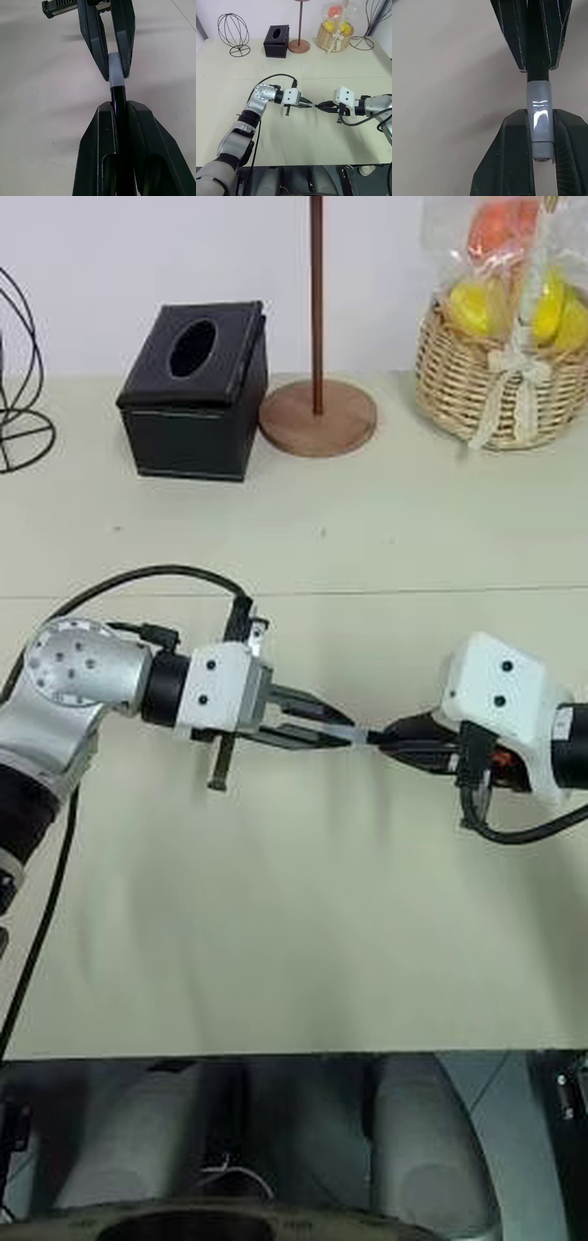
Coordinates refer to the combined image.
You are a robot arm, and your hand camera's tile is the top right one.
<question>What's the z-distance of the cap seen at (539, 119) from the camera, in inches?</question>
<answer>Approximately 3.6 inches.</answer>
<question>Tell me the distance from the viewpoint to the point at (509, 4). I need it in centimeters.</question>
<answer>Approximately 9.7 centimeters.</answer>
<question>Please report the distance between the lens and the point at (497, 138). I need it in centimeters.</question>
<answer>Its depth is about 8.0 centimeters.</answer>
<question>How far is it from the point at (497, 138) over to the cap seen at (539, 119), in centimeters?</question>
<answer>Around 1.9 centimeters, point to point.</answer>
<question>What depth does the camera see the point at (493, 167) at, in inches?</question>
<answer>I'd estimate 2.7 inches.</answer>
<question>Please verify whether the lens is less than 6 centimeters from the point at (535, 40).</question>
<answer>No</answer>
